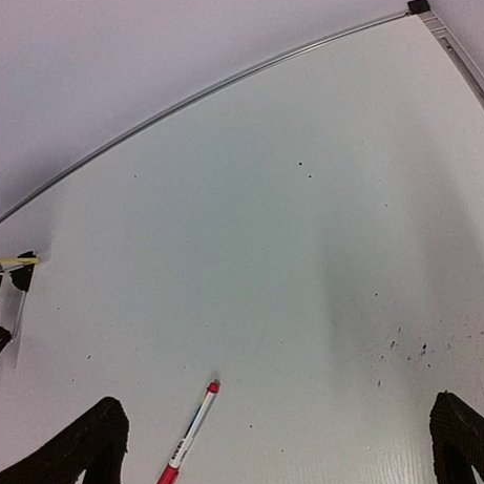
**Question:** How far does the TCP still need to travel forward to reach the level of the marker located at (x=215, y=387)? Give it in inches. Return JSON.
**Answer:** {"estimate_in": 6.4}

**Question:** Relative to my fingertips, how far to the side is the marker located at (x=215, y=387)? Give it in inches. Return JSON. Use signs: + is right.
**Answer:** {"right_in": -2.4}

